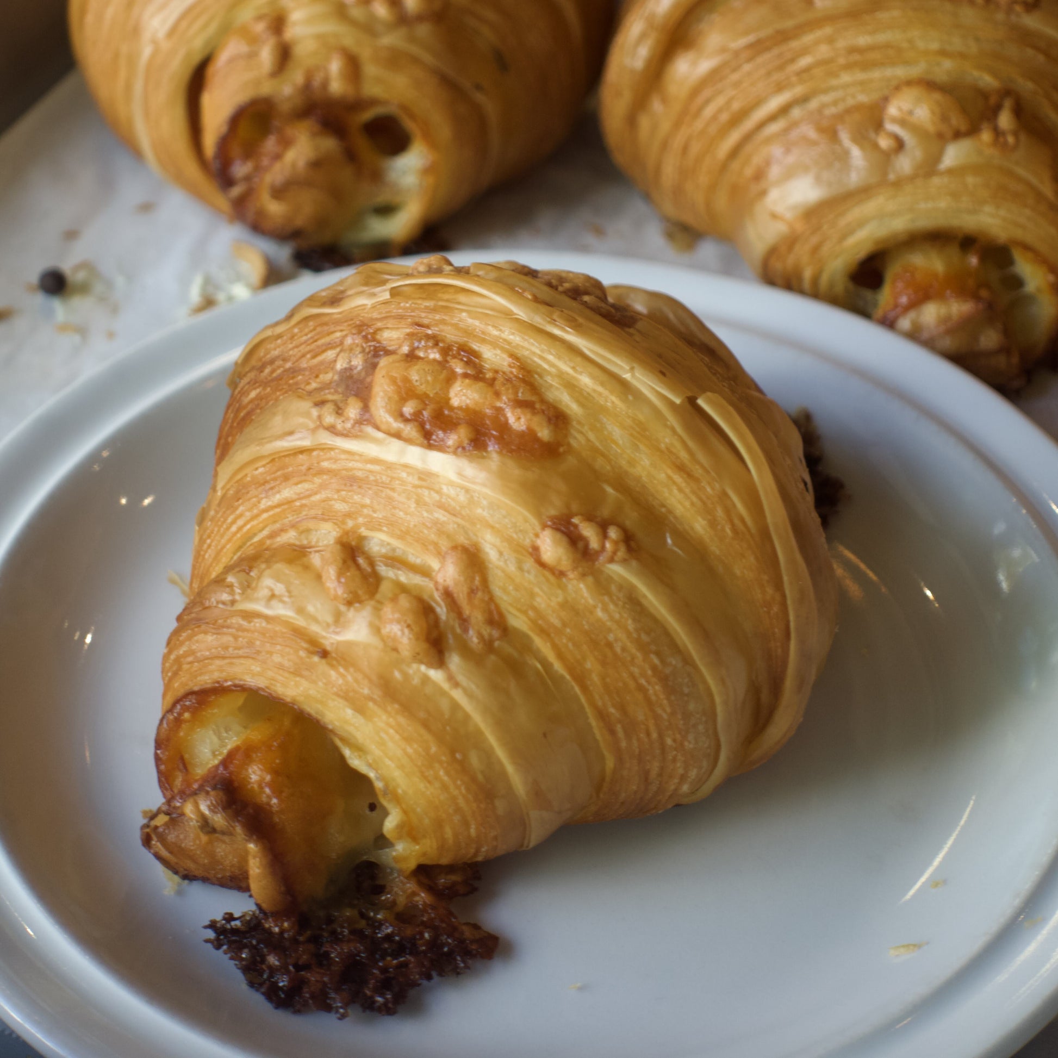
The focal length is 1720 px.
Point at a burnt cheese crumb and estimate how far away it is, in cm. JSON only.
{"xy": [358, 943], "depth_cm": 25.7}
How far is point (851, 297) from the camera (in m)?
0.372
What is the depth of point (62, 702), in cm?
29.7
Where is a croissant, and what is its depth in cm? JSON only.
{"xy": [476, 585], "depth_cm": 25.1}
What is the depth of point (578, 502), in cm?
25.3
